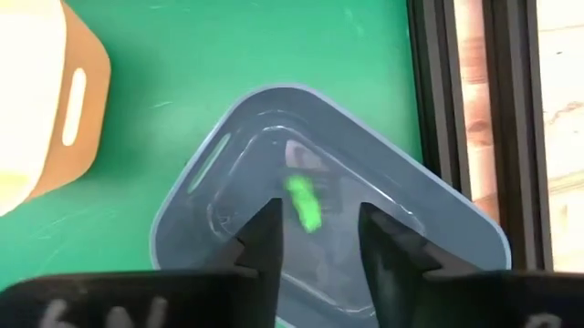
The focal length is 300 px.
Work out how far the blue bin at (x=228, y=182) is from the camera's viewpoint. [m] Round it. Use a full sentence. In camera coordinates, the blue bin at (x=228, y=182) has a depth of 0.17 metres.
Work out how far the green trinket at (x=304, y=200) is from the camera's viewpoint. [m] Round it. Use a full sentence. In camera coordinates, the green trinket at (x=304, y=200) has a depth of 0.18 metres.
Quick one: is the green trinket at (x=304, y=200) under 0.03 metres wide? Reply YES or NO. YES.
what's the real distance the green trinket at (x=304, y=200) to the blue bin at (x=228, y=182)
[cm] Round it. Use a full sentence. The distance separating the green trinket at (x=304, y=200) and the blue bin at (x=228, y=182) is roughly 5 centimetres.
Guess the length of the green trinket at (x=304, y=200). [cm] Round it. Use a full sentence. The longest measurement of the green trinket at (x=304, y=200) is around 4 centimetres.
